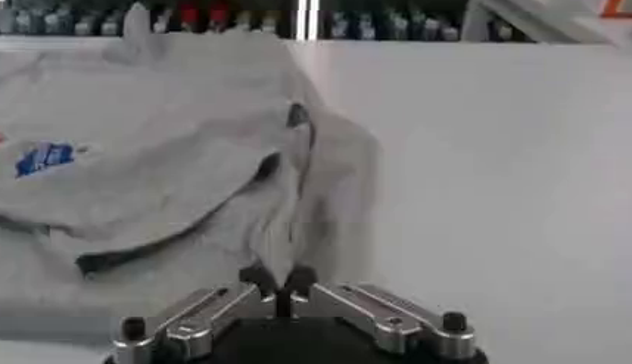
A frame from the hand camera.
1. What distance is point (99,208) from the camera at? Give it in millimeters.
256 millimeters, roughly.
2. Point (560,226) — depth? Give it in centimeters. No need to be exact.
Point (560,226) sits about 30 centimeters away.
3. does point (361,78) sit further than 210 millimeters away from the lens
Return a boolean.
True
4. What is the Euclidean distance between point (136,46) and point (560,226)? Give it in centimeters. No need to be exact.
It comes to 40 centimeters.
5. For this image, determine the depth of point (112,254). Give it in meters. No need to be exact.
About 0.23 meters from the camera.
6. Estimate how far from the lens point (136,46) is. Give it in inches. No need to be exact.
The camera is 19 inches from point (136,46).
